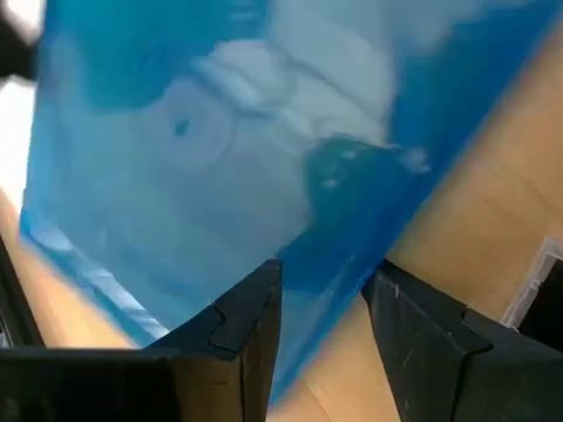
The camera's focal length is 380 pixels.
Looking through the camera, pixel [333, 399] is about 11.6 cm away.
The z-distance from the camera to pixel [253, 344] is 6.9 cm.
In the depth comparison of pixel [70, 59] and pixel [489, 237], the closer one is pixel [489, 237].
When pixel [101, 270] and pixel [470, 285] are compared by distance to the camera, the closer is pixel [470, 285].
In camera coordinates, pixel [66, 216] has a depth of 21.4 cm.
